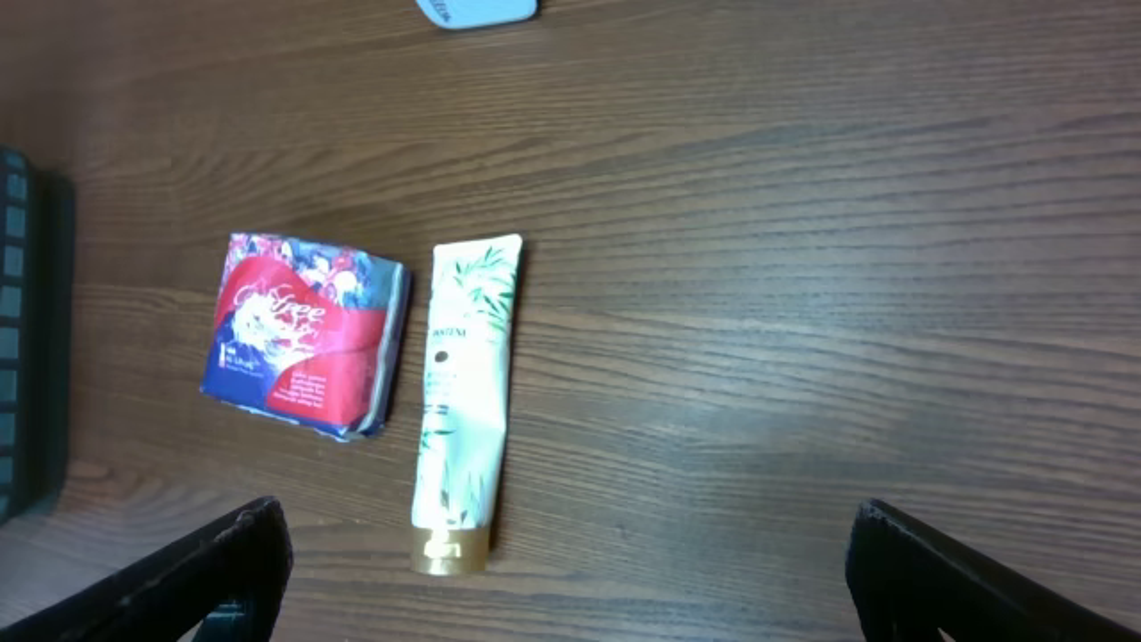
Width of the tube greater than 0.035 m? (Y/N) Y.
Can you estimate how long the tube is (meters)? 0.208 m.
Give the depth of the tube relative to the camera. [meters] 0.382 m.
